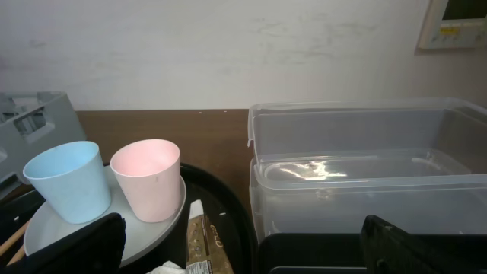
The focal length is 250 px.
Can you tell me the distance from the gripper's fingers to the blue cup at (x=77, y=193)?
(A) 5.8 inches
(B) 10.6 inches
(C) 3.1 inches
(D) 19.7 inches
B

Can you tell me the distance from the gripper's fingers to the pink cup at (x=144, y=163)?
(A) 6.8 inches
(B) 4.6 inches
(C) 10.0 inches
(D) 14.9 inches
C

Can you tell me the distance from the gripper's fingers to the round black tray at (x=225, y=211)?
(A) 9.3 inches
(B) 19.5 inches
A

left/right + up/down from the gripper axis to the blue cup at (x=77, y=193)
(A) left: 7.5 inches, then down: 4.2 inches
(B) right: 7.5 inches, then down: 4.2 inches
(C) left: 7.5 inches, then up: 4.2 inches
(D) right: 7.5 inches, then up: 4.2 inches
A

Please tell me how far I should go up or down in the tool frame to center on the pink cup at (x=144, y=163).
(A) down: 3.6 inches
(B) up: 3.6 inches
A

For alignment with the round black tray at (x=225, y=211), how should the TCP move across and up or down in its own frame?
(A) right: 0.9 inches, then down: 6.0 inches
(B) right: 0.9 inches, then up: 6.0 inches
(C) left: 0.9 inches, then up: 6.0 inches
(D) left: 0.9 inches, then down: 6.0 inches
D

